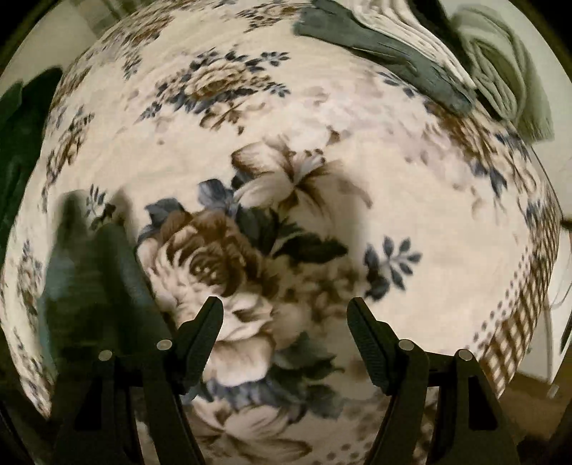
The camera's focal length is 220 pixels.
Question: Estimate depth: pixel (262, 267). Give it in cm. Answer in JSON.
Answer: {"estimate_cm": 22.3}

Question: How far off is pixel (154, 171) from whoever took this picture? Give it in cm. Answer in JSON.
Answer: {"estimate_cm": 25.4}

Question: What's the camera depth reading for pixel (198, 400)? Give it in cm. Answer in JSON.
Answer: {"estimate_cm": 19.6}

Question: How much further from the lens than pixel (312, 417) is the bedspread located at (411, 186)? Give it in cm. Answer in JSON.
Answer: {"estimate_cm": 3.5}

Question: I need to know which of pixel (253, 84) and pixel (419, 230) is farther from the camera. Answer in JSON.
Answer: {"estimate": "pixel (253, 84)"}

